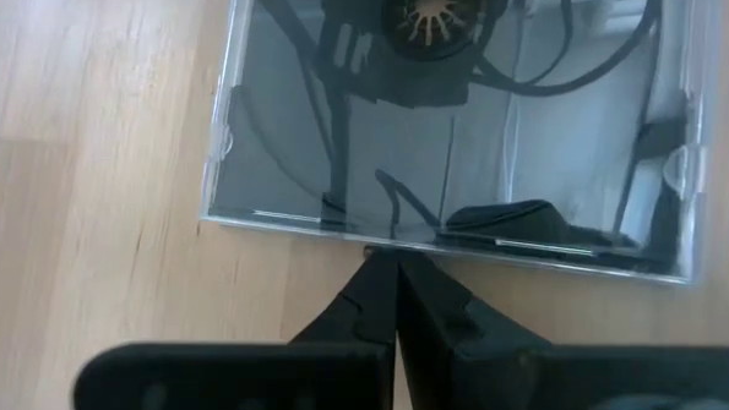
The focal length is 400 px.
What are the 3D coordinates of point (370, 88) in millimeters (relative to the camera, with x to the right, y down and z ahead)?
(2, -29, 101)

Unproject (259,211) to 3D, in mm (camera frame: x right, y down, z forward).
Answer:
(-28, 2, 106)

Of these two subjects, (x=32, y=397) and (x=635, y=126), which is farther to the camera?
(x=32, y=397)

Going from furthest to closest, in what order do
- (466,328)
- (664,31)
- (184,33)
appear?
(184,33)
(664,31)
(466,328)

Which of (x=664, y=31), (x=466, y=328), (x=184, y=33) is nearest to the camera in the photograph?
(x=466, y=328)

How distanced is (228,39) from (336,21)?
0.033 m

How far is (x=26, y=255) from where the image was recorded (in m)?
0.131

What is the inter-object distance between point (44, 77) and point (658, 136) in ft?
0.597

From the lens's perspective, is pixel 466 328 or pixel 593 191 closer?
pixel 466 328

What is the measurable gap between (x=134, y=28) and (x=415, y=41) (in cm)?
9.2

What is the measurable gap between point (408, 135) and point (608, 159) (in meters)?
0.044

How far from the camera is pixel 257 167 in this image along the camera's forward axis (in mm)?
108

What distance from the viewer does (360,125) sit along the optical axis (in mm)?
101

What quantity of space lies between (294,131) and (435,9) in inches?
1.83

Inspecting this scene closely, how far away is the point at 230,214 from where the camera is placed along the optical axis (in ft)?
0.358

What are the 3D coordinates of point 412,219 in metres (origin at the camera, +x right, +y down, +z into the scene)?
(0.011, 0.004, 0.097)

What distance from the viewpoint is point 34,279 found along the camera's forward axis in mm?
129

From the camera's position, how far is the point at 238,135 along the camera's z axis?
0.111 m

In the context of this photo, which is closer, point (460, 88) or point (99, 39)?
point (460, 88)

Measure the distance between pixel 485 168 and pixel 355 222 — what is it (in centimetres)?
3.3

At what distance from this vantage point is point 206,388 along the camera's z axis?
35 mm

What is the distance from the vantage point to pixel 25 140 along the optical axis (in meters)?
0.135

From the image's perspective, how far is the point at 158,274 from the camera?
117mm
